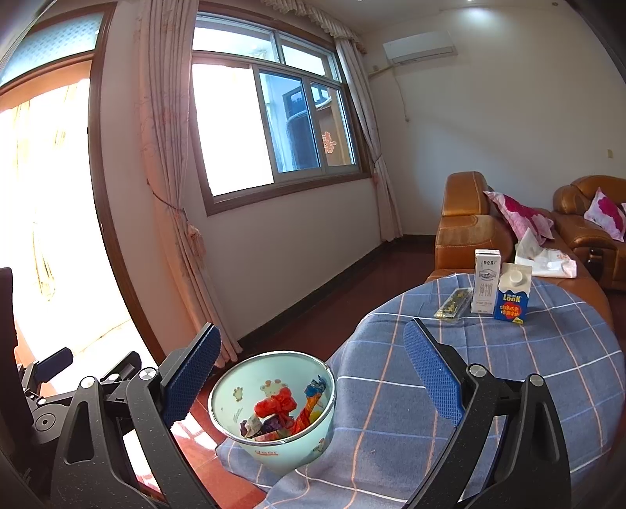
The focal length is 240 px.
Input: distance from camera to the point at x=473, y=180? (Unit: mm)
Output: 1278 mm
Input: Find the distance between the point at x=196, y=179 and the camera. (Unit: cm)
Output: 110.9 cm
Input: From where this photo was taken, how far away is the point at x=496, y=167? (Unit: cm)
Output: 180.3 cm
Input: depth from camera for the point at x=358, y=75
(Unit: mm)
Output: 2061 mm
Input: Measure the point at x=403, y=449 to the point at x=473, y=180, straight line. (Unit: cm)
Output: 163.1 cm
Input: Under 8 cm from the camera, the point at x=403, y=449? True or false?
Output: False
